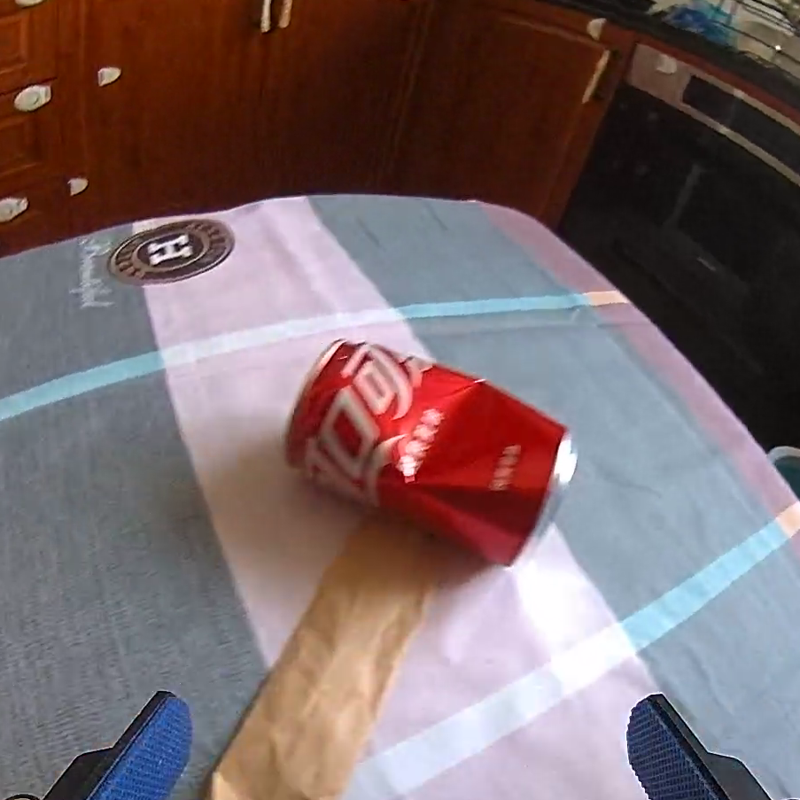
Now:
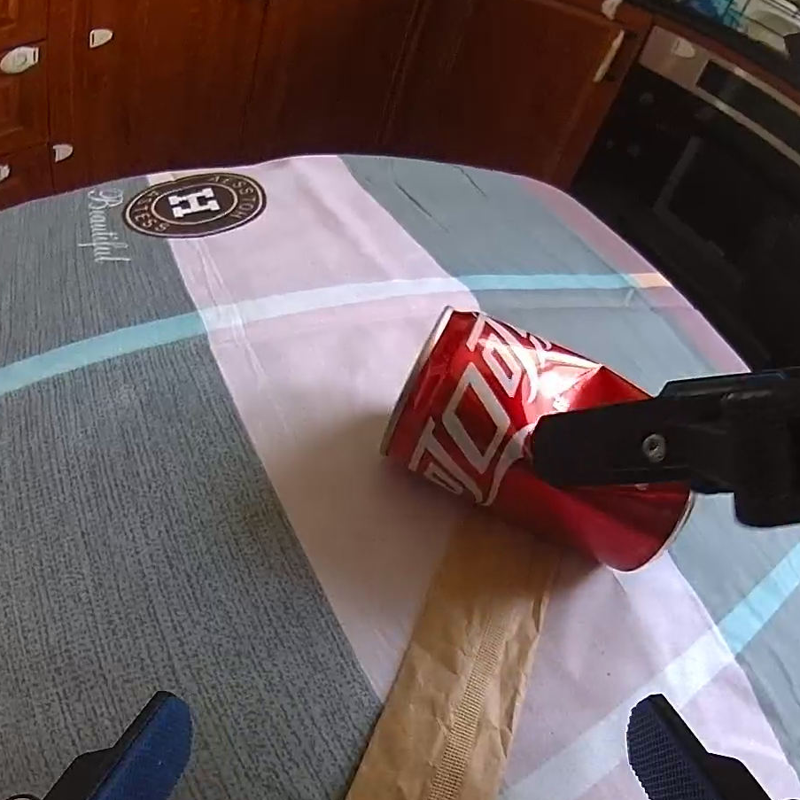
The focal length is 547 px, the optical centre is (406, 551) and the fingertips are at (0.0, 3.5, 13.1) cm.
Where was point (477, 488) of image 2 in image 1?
[360, 493]
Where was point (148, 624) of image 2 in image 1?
[96, 601]
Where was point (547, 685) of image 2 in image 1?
[424, 667]
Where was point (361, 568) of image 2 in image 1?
[269, 561]
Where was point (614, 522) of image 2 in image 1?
[484, 523]
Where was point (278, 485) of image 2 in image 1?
[208, 493]
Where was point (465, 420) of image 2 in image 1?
[340, 434]
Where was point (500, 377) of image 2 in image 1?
[371, 397]
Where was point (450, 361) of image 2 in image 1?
[329, 386]
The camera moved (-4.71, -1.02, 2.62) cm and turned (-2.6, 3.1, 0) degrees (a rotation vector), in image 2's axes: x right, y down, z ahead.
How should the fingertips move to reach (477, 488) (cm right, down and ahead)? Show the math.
Match in image 1: (360, 493)
Lens distortion: small
With the camera's turn undone = (360, 493) rotated by (2.6, -3.1, 0) degrees = (330, 467)
Shift in x = 330 − 477 = -147 px
Pixels from centre = 330 − 406 = -76 px
Depth = (focal length × move right − pixels from centre × move ahead) ÷ shift = (547 × (-4.71) − (-76) × 2.62) ÷ (-147) = (-2576.37 − (-199.12)) ÷ (-147) = -2377.25 ÷ (-147) = 16.2 cm
Right of the camera = (x − centre x) × depth ÷ focal length = (477 − 406) × 16.2 ÷ 547 = 2.1 cm
Down from the camera = (y − centre y) × depth ÷ focal length = (488 − 551) × 16.2 ÷ 547 = -1.9 cm
From the fingertips = (right, down, depth) − fingertips = (2.1, -1.9, 16.2) − (0.0, 3.5, 13.1) = (2.1, -5.4, 3.1) cm
If I closed now, would that point be between the fingertips? no
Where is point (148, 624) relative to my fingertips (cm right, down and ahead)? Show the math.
Match in image 1: (96, 601)
Lens distortion: too large to triangulate
Depth by eye ≈ 13.9 cm
Right of the camera ≈ -7.2 cm
Down from the camera ≈ 2.0 cm
From the fingertips = (right, down, depth) − fingertips = (-7.2, 2.0, 13.9) − (0.0, 3.5, 13.1) = (-7.2, -1.5, 0.8) cm
If I closed now, would that point be between the fingertips? no
